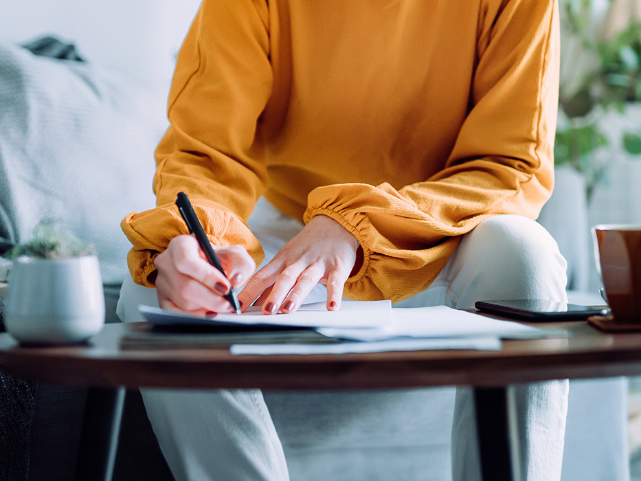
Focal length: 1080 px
1. Work out how far the surface at <487, 25> is from the camera's viewpoint. In feet, please. Number only.
5.0
2. Compute the depth of the black smartphone in camera coordinates. In feet, please. Number only.
3.4
3. what is distance between the black pen near <203, 241> and the surface at <183, 124>
In feet, please. Number only.
1.5
4. Length of the straight line joining the surface at <257, 14> and the black smartphone near <541, 310>, in feet? Number only.
2.5
5. Is the surface at <183, 124> or the black pen the nearer one?
black pen
6. Give me the range from the camera to the surface at <257, 14>. In feet, please. Number only.
5.1
7. How far from the camera would you say the surface at <376, 58> is, in feet? Number only.
5.1
8. The surface at <376, 58> to the surface at <487, 25>, how far, in feet? Number only.
0.5
